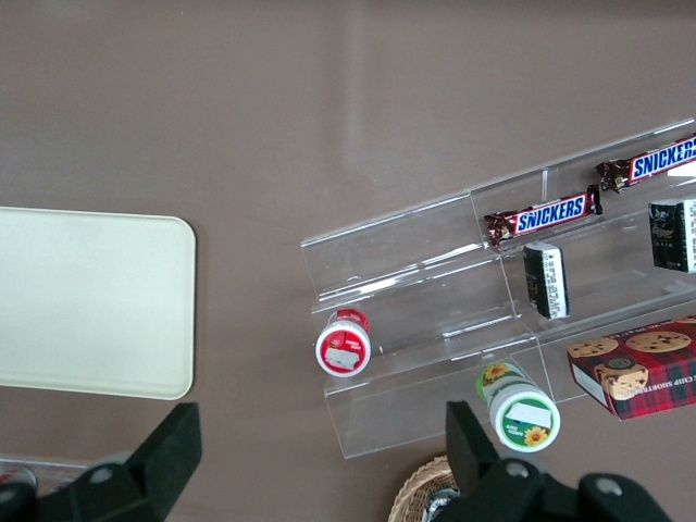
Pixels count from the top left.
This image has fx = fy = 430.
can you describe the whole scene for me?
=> a brownish tabletop has a pale rounded board on the left and a clear tiered plastic rack on the right. the rack holds two snickers bars, two small black boxes and a container with a red label, while a red plaid cookie box and a white-capped container with a sunflower label are at its front edge. black gripper fingers poke in from the bottom, with part of a woven basket between them.
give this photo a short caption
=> snacks and small containers on a clear rack
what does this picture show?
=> a clear plastic rack holding snickers bars, small dark boxes and a round container sits on a brownish surface, with a pale board to the left and black gripper fingers at the bottom.
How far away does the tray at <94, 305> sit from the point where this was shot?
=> 616 millimetres
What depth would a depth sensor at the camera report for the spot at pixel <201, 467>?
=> 632 millimetres
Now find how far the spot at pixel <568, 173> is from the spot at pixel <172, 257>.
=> 534 millimetres
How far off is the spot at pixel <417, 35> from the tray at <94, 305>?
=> 571 millimetres
